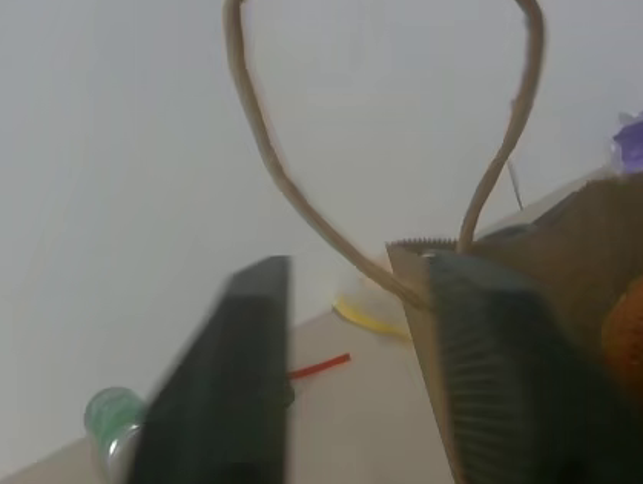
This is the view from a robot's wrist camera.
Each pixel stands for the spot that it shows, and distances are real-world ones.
Give me the direct distance from pixel (x=620, y=43) to pixel (x=198, y=183).
approx. 61.9 cm
the depth at pixel (x=557, y=157)?
approx. 83.2 cm
Is pixel (x=620, y=43) or pixel (x=198, y=183) the nearer one?
pixel (x=198, y=183)
